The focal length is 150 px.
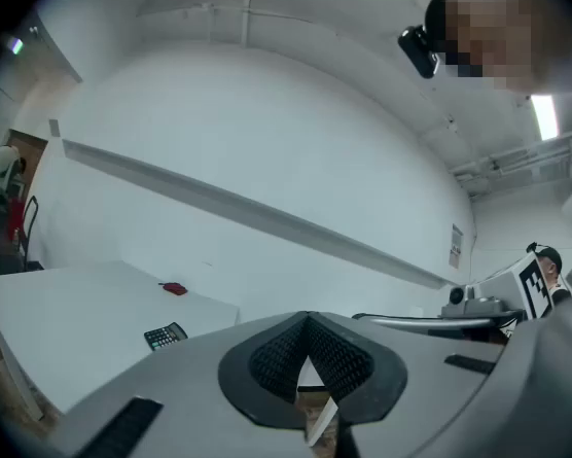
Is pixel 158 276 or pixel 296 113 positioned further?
pixel 296 113

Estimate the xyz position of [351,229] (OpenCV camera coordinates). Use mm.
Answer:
(427, -3, 962)

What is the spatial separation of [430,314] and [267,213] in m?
2.20

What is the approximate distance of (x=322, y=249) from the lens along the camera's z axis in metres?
1.06

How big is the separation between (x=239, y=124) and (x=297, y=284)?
1.12 meters

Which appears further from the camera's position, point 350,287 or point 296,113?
point 350,287

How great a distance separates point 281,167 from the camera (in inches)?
35.62

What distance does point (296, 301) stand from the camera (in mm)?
1006

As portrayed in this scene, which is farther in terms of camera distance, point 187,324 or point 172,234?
point 172,234

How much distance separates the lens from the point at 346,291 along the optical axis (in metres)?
1.07

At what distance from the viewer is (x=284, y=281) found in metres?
1.00

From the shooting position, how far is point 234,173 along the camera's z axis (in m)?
0.85

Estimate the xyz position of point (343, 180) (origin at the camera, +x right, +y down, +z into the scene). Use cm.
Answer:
(37.7, -32.9, 97.8)

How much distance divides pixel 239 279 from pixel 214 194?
56.5 cm

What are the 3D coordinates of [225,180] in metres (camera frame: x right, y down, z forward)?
(-0.339, -0.272, 0.840)

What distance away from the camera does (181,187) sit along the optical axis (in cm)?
91.8

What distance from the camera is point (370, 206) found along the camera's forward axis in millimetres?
1009

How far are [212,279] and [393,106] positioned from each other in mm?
2171

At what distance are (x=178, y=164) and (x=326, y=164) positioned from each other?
35.75 inches

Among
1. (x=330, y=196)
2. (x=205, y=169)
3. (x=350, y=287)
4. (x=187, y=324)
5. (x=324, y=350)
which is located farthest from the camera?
(x=350, y=287)

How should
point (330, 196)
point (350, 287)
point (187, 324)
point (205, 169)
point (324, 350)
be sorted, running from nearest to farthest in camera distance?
1. point (324, 350)
2. point (187, 324)
3. point (205, 169)
4. point (330, 196)
5. point (350, 287)

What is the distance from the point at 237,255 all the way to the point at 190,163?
0.62 metres

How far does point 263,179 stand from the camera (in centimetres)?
87.8
